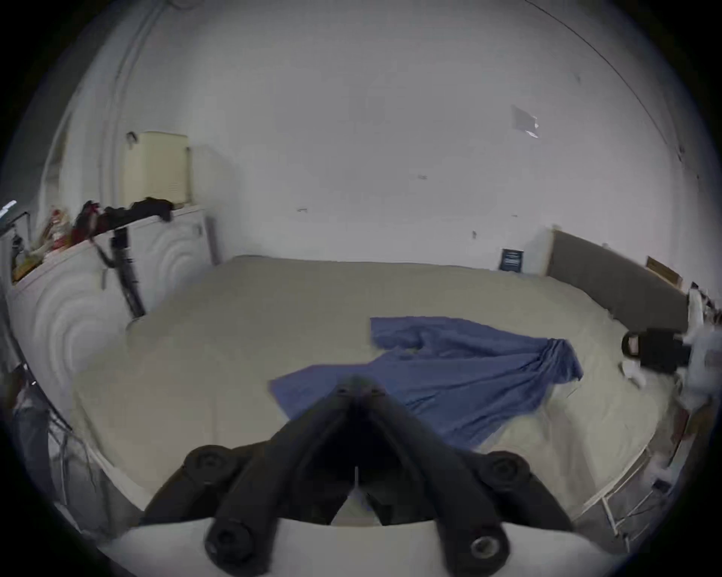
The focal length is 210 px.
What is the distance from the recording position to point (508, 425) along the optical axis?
254 millimetres

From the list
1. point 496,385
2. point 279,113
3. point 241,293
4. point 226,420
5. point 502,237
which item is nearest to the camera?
point 226,420

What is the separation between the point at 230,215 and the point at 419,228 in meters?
1.089

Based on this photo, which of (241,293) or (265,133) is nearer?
(241,293)

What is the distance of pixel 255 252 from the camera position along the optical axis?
1.158 meters

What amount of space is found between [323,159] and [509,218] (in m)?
1.095

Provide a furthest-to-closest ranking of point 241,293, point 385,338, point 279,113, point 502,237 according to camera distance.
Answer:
point 502,237 > point 279,113 > point 241,293 > point 385,338

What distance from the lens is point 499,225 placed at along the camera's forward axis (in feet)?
3.396

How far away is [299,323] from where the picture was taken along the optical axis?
0.541 m

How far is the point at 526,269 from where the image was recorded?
43.35 inches

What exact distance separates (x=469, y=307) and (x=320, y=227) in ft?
2.760

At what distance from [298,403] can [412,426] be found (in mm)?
315

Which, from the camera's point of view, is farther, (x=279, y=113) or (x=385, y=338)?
(x=279, y=113)

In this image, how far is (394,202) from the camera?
1049 millimetres

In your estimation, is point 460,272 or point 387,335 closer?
point 387,335

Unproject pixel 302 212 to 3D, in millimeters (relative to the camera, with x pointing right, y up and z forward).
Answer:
(-315, 417, 1073)

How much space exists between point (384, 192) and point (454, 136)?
49.7cm

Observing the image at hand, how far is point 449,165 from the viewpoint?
3.029 feet

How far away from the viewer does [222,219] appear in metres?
1.065

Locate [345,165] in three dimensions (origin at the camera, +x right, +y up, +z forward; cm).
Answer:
(-8.5, 63.5, 97.6)

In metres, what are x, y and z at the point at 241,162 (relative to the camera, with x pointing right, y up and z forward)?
(-0.673, 0.712, 0.934)

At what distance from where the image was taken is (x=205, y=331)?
469 mm

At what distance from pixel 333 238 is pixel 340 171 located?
363 millimetres
